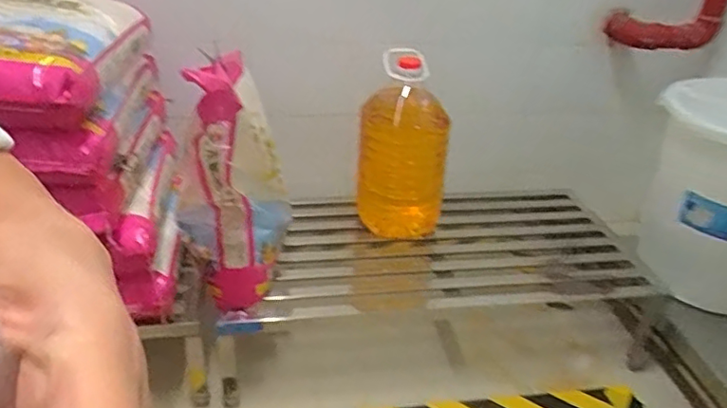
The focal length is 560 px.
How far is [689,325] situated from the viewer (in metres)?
1.617

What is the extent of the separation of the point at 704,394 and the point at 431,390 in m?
0.753

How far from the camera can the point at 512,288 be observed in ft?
5.061

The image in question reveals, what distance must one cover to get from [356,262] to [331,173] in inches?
14.96

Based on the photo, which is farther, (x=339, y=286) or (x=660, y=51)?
(x=660, y=51)

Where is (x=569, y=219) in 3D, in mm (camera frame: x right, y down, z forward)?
(683, 52, 1861)

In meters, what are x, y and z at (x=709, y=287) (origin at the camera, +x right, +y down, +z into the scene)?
(0.992, 0.238, 1.614)

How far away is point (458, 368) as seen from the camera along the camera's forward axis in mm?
1725

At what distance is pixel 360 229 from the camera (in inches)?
70.00

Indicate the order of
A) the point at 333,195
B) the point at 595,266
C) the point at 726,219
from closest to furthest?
the point at 726,219 → the point at 595,266 → the point at 333,195

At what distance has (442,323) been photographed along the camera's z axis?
5.715ft

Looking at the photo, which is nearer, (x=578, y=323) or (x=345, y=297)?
(x=345, y=297)

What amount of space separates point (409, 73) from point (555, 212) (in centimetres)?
75.3

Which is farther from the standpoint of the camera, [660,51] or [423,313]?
[660,51]

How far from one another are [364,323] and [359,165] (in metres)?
0.503

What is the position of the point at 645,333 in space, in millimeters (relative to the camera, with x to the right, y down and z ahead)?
(853, 391, 1700)

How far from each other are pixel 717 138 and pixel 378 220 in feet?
3.139

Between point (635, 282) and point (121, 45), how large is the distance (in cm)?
145.9

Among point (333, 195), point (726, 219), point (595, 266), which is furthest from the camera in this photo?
point (333, 195)

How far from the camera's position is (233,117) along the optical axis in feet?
3.856

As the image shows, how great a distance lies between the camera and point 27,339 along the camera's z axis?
14.1 cm

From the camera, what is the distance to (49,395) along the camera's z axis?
132mm

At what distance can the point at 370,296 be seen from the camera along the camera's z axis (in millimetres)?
1532
